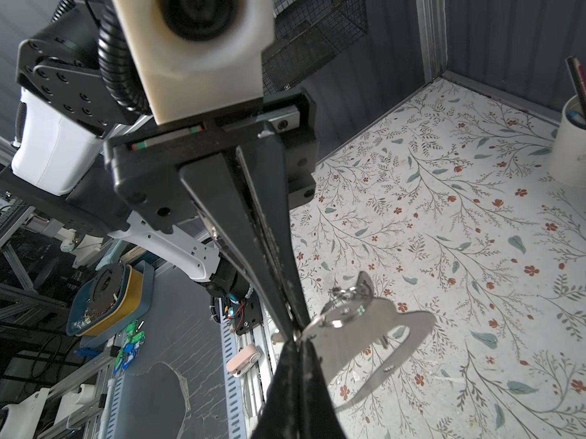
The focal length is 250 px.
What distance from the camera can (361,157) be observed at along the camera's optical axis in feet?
2.249

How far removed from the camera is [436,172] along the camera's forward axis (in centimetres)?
54.3

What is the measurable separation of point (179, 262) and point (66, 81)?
1.159ft

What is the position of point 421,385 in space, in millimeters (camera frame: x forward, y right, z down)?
(376, 197, 237)

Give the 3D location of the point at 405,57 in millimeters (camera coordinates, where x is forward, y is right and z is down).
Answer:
(690, 326, -437)

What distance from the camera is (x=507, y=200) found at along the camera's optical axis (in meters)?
0.441

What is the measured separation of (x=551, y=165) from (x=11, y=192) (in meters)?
0.791

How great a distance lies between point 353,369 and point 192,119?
1.494ft

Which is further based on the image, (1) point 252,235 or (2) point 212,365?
(2) point 212,365

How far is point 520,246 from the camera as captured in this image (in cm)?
39.9

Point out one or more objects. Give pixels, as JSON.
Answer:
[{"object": "keyring", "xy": [364, 334]}]

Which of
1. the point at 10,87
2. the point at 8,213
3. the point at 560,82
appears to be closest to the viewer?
the point at 560,82

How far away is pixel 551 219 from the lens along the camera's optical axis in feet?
1.296

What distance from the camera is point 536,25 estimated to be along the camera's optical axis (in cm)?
44.4

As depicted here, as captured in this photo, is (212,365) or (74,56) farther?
(212,365)

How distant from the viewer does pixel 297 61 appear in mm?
499

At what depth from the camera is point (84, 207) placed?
340 millimetres

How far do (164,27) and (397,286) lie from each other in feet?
1.614
